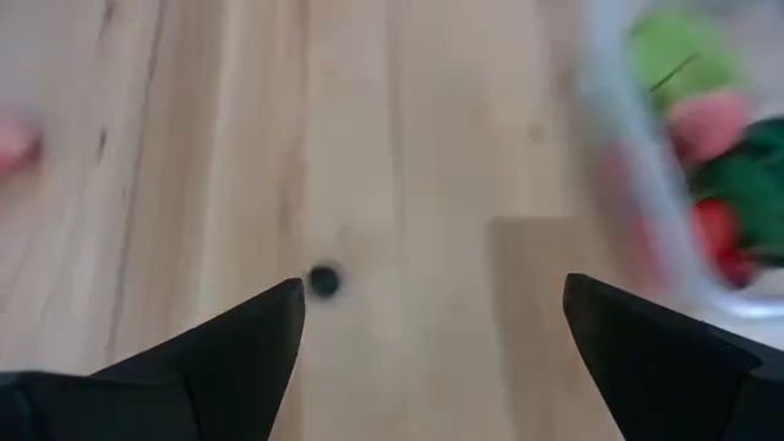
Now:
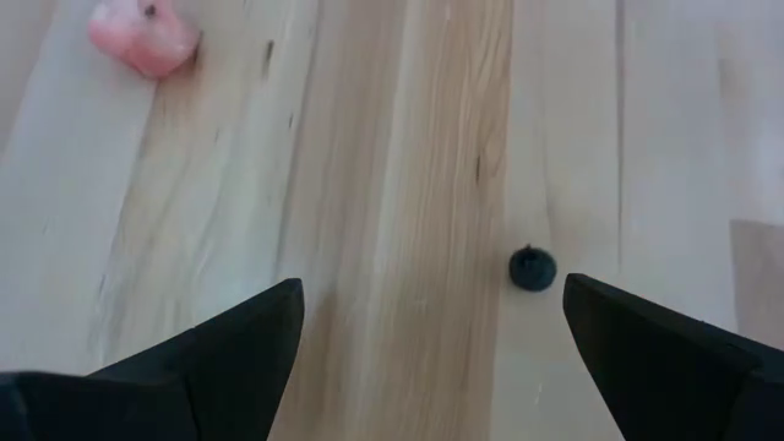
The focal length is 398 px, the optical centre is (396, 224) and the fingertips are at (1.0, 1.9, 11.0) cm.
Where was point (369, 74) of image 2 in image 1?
[189, 145]
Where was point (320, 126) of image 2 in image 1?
[149, 193]
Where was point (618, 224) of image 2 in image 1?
[396, 238]
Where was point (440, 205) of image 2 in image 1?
[252, 242]
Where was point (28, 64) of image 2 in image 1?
out of view
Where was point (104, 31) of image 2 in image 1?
out of view
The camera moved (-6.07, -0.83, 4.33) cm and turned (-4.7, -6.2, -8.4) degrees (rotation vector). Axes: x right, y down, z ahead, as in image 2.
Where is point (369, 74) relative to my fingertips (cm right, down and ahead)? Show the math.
Same point in image 1: (189, 145)
Lens distortion: small
Corrected for the turn = (189, 145) rotated by (4.7, 6.2, 8.4) degrees = (252, 89)
Shift in x = 252 - 369 = -117 px
Pixels from centre = 252 - 396 = -144 px
Depth = (focal length * move right - pixels from centre * move ahead) / shift = (398 * (-6.07) - (-144) * 4.33) / (-117) = (-2415.86 - (-623.52)) / (-117) = -1792.34 / (-117) = 15.3 cm
Right of the camera = (x - centre x) * depth / focal length = (369 - 396) * 15.3 / 398 = -1.0 cm
Down from the camera = (y - centre y) * depth / focal length = (74 - 224) * 15.3 / 398 = -5.8 cm
From the fingertips = (right, down, depth) - fingertips = (-1.0, -5.8, 15.3) - (1.0, 1.9, 11.0) = (-2.0, -7.7, 4.3) cm
Between the fingers? no
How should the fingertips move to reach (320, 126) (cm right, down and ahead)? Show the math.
Same point in image 1: (149, 193)
Lens distortion: small
Corrected for the turn = (149, 193) rotated by (4.7, 6.2, 8.4) degrees = (211, 131)
Shift in x = 211 - 320 = -109 px
Pixels from centre = 211 - 396 = -185 px
Depth = (focal length * move right - pixels from centre * move ahead) / shift = (398 * (-6.07) - (-185) * 4.33) / (-109) = (-2415.86 - (-801.05)) / (-109) = -1614.81 / (-109) = 14.8 cm
Right of the camera = (x - centre x) * depth / focal length = (320 - 396) * 14.8 / 398 = -2.8 cm
Down from the camera = (y - centre y) * depth / focal length = (126 - 224) * 14.8 / 398 = -3.6 cm
From the fingertips = (right, down, depth) - fingertips = (-2.8, -3.6, 14.8) - (1.0, 1.9, 11.0) = (-3.8, -5.5, 3.8) cm
Between the fingers? no
